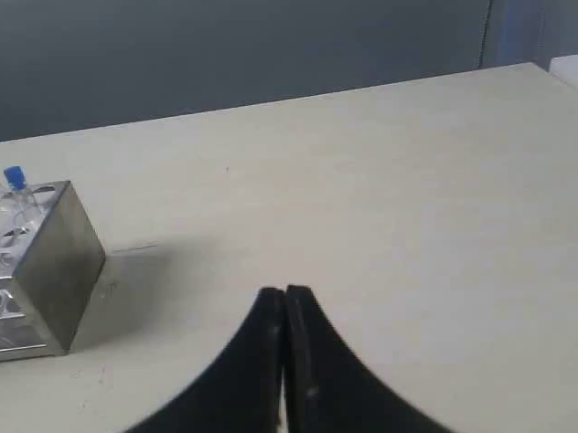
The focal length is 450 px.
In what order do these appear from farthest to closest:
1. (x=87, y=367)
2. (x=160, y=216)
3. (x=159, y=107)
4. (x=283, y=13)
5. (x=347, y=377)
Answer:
(x=159, y=107) → (x=283, y=13) → (x=160, y=216) → (x=87, y=367) → (x=347, y=377)

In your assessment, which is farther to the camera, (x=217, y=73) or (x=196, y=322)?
(x=217, y=73)

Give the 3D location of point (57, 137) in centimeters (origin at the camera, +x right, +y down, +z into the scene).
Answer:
(-34.0, -11.6, 66.2)

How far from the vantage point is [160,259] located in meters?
0.415

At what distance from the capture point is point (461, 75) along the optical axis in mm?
628

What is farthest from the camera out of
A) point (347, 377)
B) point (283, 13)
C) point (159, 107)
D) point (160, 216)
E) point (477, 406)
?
point (159, 107)

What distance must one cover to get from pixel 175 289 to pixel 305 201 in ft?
0.501

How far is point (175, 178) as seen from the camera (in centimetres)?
52.3

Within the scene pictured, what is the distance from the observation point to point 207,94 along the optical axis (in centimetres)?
90.0

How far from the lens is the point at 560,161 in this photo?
445 millimetres

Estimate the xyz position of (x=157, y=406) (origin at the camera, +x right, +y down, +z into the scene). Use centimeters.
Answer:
(-8.6, 12.4, 30.1)

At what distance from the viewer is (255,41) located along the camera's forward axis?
0.830 m

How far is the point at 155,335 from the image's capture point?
0.347 metres

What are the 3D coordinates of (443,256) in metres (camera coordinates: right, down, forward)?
(0.125, 0.032, 0.369)

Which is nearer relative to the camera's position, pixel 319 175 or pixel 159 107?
pixel 319 175

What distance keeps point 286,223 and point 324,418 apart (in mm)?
367

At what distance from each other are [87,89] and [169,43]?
8.24 inches

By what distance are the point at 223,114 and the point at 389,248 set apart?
1.177ft

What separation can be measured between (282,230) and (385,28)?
55.0cm

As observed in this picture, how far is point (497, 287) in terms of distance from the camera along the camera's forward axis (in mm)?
337

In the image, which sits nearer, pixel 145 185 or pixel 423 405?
pixel 423 405

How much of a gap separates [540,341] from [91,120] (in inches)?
36.29

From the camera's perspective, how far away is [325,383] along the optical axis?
0.074 m
